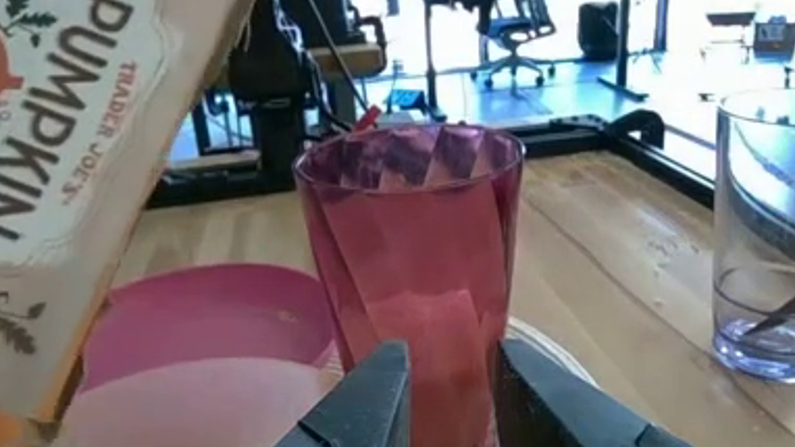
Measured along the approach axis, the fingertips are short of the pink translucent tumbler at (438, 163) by 20 cm.
